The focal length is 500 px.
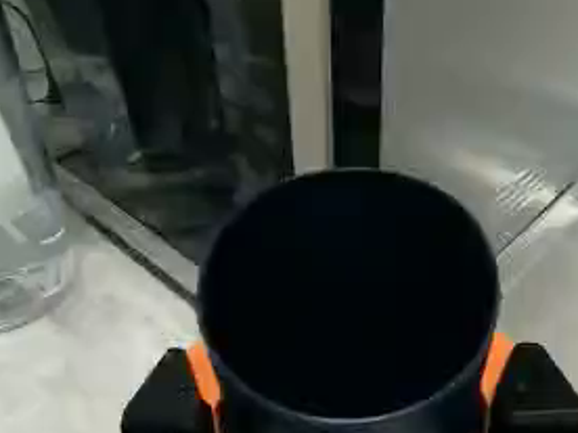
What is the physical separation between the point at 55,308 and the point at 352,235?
34.7 centimetres

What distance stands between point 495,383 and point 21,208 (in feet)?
0.88

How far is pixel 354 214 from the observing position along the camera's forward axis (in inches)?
6.08

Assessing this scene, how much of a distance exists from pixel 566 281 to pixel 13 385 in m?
0.43

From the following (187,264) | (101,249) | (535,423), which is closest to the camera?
(535,423)

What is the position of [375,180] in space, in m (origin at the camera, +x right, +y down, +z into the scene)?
(0.026, -0.010, 0.147)

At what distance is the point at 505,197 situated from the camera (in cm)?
35.1

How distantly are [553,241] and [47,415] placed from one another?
423 millimetres

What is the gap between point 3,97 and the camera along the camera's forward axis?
32.5 cm

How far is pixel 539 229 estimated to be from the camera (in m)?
0.42

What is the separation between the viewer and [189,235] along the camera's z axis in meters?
0.34

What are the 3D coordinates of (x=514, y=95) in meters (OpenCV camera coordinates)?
(0.138, -0.074, 0.296)

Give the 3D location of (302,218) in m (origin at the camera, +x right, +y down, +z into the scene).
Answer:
(0.004, 0.001, 0.153)

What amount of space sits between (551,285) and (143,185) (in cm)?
32.8

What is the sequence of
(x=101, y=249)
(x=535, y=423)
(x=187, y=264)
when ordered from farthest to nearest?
(x=101, y=249)
(x=187, y=264)
(x=535, y=423)

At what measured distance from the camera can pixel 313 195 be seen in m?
0.15

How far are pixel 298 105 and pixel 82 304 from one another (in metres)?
0.31

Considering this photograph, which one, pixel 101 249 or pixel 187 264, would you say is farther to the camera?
pixel 101 249

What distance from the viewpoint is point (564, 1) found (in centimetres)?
29.7

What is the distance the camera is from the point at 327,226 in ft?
0.51

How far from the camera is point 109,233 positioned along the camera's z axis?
51.2cm

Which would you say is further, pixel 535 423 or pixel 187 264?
pixel 187 264
